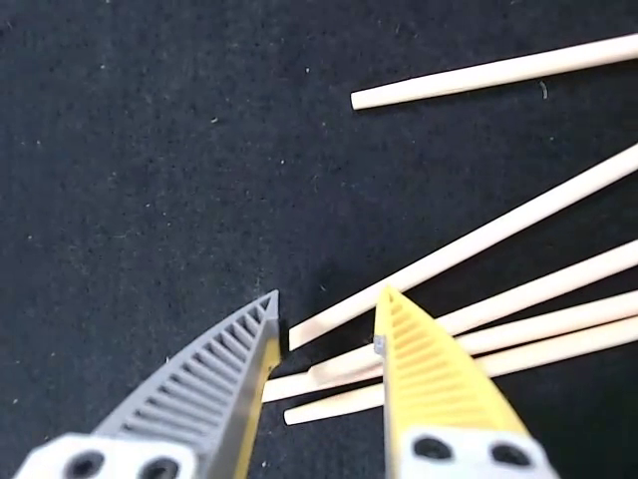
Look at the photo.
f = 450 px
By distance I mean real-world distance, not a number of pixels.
est. distance the spot at pixel (311, 118) to the spot at pixel (449, 189): 4.4cm.
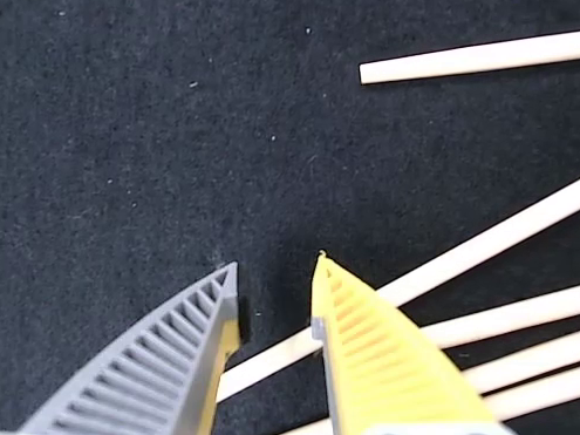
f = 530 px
est. distance the spot at pixel (181, 39) to the spot at pixel (423, 75): 6.1cm.
